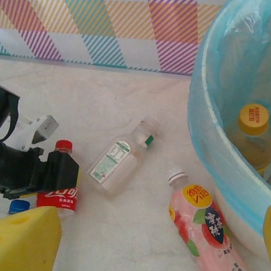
How far should the hand move laterally to line up with the yellow-cap bottle located at 252,136?
Answer:
right by 0.097 m
How far should the hand move laterally to line up with the bin located at 204,113?
Answer:
right by 0.030 m
Does the TCP fall short of the bin located at 204,113 after 0.05 m along its heading?
Answer:
yep
How far does the arm still need to advance before the fingertips are even with the yellow-cap bottle located at 252,136?
Answer:
around 0.175 m
